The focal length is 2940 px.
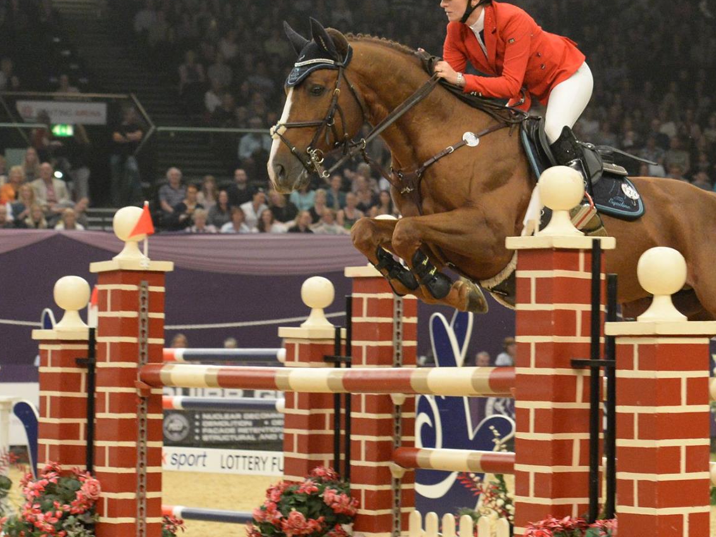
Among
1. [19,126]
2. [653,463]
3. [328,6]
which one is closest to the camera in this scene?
[653,463]

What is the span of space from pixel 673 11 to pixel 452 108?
3542 centimetres

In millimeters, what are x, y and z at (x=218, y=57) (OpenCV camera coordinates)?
(-1951, -2937, 41216)

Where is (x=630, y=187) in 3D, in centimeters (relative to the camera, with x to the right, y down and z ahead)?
(103, -31, 1112)

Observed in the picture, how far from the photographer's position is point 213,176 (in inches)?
1362

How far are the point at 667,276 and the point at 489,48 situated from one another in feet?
10.9

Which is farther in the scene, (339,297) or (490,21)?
(339,297)

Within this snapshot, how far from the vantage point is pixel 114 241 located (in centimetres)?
2775

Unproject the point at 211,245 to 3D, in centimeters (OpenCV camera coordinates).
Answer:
(-145, -23, 2915)

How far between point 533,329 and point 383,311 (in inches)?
146

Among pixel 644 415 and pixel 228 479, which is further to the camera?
pixel 228 479

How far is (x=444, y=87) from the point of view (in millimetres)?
10985

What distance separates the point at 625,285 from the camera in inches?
426

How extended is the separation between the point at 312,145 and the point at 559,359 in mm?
2651

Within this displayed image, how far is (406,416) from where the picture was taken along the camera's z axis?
478 inches

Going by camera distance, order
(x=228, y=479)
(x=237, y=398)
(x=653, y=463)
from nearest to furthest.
(x=653, y=463) → (x=237, y=398) → (x=228, y=479)

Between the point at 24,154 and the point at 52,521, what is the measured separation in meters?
23.2

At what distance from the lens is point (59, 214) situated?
3109 centimetres

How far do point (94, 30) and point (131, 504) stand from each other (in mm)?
31016

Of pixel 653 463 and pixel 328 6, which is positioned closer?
pixel 653 463

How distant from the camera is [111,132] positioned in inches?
1368

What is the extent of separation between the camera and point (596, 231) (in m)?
10.5

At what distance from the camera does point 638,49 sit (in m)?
44.4
